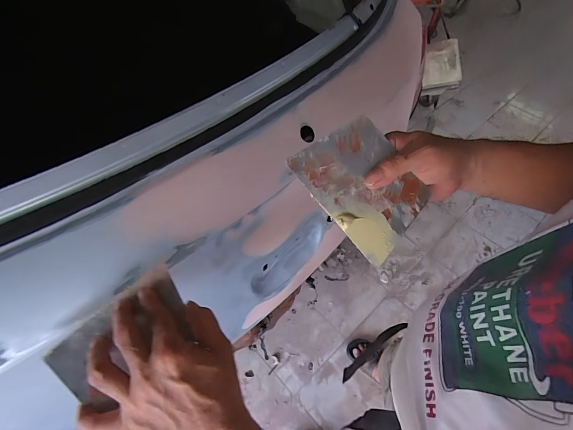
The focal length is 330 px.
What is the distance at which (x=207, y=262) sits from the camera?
450mm

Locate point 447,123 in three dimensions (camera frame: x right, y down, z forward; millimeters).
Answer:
(1072, -610, 2188)

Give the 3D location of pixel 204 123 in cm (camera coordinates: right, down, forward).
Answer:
(-10.9, -12.1, 43.6)

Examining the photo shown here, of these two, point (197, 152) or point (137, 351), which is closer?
point (137, 351)

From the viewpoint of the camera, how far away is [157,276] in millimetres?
367

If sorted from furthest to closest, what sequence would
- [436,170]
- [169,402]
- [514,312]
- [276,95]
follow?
[276,95] > [436,170] > [169,402] > [514,312]

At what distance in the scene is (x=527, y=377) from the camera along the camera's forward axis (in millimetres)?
229

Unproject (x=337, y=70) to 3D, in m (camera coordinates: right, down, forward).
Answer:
(0.087, -0.249, 0.567)

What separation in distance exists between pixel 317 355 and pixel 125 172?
1128mm

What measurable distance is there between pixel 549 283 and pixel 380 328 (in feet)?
3.979

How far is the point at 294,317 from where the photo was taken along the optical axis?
136.1 cm

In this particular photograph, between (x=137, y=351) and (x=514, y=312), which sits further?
(x=137, y=351)

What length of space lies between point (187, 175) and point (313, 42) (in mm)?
309

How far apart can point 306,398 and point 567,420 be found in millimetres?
1157

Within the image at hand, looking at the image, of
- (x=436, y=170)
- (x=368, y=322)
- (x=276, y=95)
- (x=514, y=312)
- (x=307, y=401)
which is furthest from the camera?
(x=368, y=322)

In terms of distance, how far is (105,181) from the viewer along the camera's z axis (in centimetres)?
38.3

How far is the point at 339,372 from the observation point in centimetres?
124.5

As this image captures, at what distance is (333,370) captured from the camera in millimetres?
1251

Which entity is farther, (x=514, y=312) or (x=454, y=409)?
(x=454, y=409)

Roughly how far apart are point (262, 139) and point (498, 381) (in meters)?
0.368

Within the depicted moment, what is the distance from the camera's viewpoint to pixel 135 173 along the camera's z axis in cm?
39.8

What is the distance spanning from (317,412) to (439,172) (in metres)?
1.125

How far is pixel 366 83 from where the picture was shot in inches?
24.95
